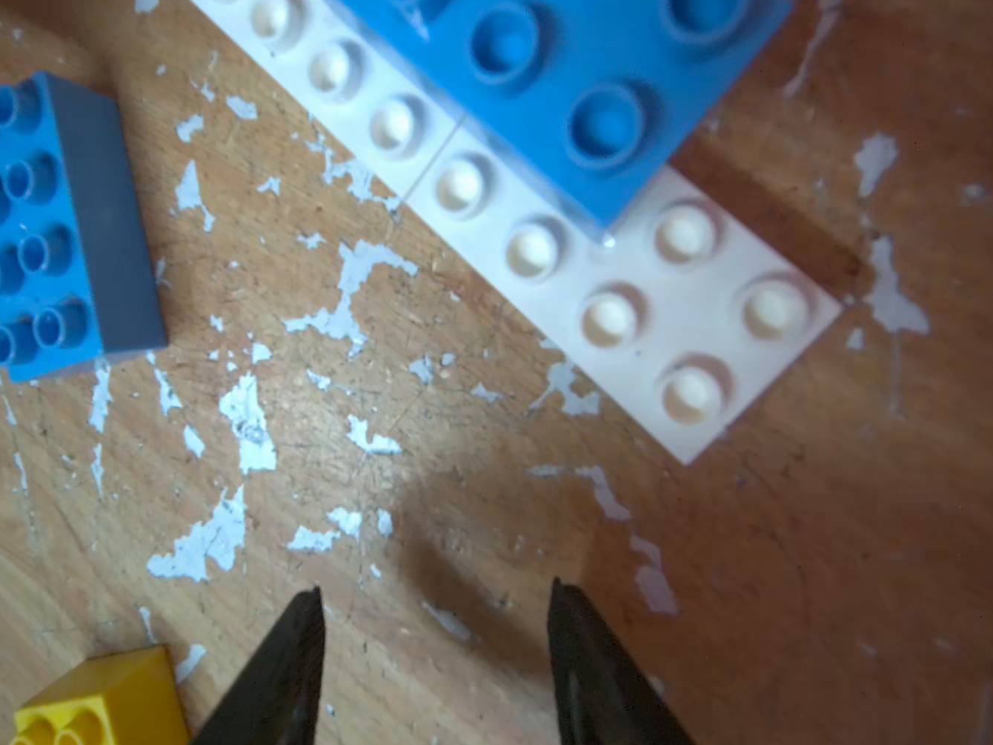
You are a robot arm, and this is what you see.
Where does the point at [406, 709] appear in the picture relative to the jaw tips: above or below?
below
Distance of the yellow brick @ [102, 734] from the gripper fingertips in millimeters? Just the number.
95
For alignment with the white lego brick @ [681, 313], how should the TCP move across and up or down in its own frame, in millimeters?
right: 41 / up: 53
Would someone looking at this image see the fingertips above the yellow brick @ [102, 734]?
yes
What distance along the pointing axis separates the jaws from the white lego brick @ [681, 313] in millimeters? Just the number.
15
